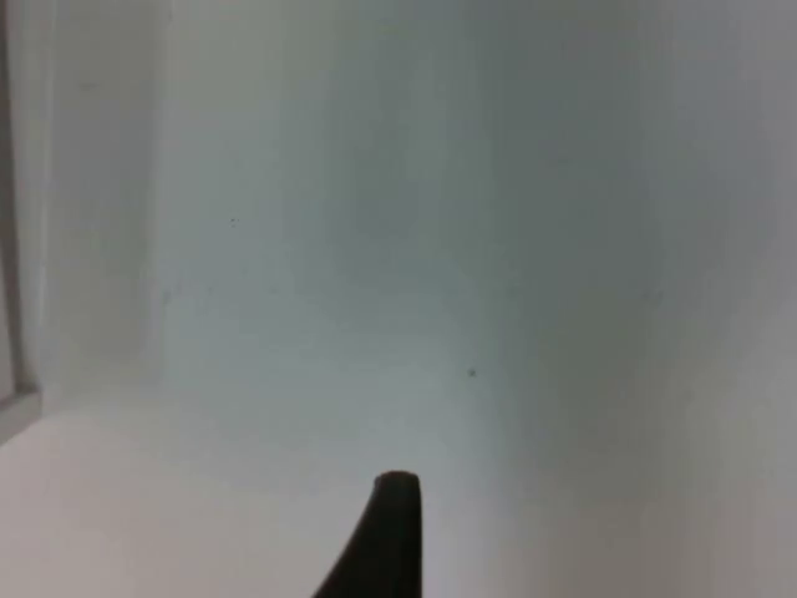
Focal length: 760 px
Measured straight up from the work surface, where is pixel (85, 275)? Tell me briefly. Its height is 0.000 m.
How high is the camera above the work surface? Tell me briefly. It's 0.264 m up.
